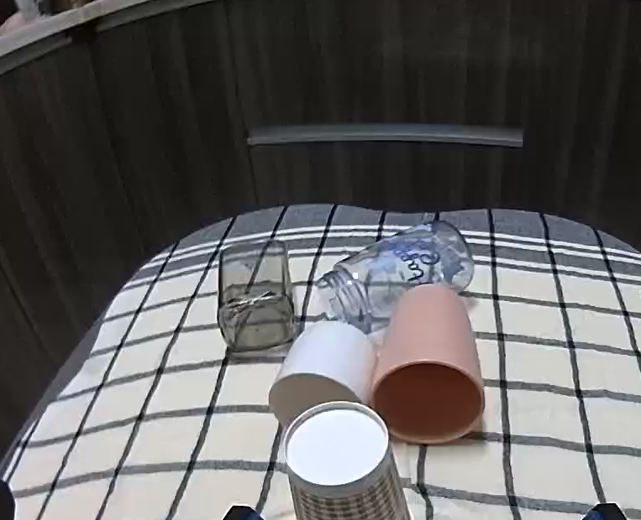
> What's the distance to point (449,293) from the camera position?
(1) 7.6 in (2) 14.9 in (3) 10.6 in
(2) 14.9 in
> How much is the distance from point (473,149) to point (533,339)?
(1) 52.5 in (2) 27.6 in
(2) 27.6 in
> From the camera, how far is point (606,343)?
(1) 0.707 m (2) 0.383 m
(2) 0.383 m
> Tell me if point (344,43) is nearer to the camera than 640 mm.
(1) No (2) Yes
(1) No
